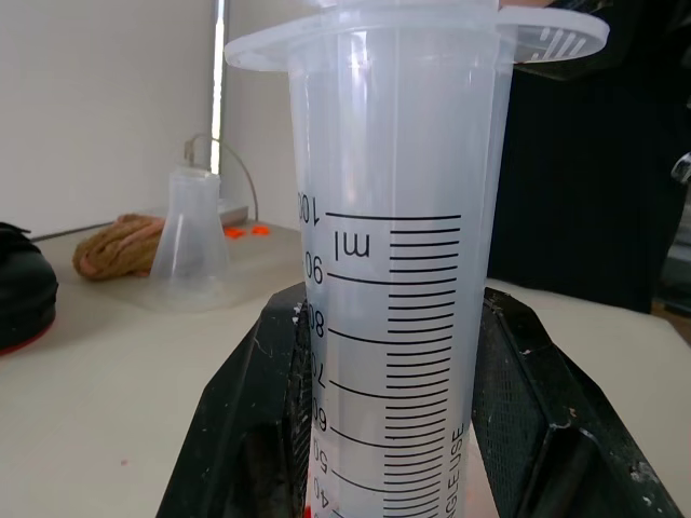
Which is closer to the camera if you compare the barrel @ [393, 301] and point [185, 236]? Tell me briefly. The barrel @ [393, 301], it seems.
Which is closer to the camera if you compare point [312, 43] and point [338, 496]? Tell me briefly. Point [312, 43], it seems.
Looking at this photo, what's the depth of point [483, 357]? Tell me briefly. Approximately 3.1 in.
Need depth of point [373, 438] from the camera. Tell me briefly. I'd estimate 3.1 in.
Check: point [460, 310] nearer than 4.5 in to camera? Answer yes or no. yes
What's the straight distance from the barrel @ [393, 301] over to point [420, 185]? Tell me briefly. Estimated: 0.8 in.
